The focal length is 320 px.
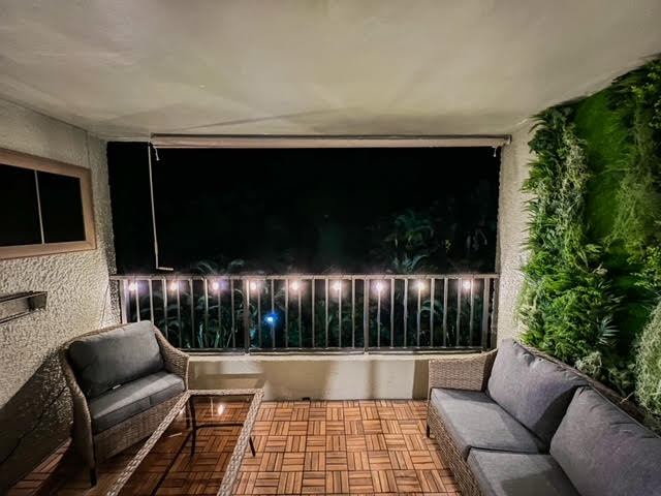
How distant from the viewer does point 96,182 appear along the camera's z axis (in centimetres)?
302

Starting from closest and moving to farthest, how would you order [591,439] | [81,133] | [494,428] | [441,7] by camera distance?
[441,7]
[591,439]
[494,428]
[81,133]

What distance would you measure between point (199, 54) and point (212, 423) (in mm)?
2186

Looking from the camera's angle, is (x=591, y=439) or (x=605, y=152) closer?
(x=591, y=439)

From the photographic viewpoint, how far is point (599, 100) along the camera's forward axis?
6.62ft

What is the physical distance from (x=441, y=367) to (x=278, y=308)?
2.48m

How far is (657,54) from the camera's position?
1.57 m

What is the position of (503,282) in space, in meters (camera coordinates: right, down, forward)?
(1.71, 0.34, 3.14)

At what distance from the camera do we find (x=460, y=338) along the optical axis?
405cm

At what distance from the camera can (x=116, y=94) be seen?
204 cm

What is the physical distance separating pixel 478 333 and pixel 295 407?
8.36 ft

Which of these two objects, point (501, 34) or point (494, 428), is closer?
point (501, 34)

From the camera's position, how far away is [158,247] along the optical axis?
3.75m

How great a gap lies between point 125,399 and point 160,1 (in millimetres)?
2418

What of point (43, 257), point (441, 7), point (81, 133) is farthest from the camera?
point (81, 133)

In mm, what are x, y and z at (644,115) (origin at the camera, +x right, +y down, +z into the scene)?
(1568, -662, 1580)

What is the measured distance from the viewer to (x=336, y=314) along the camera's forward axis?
4.29 meters

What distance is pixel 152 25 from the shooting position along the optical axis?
132 centimetres

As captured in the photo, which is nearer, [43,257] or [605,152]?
[605,152]

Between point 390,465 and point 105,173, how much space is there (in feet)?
11.9

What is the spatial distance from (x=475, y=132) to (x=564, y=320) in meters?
1.78

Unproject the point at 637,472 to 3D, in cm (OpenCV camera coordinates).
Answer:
(121, 89, 125)

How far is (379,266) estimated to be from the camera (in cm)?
403
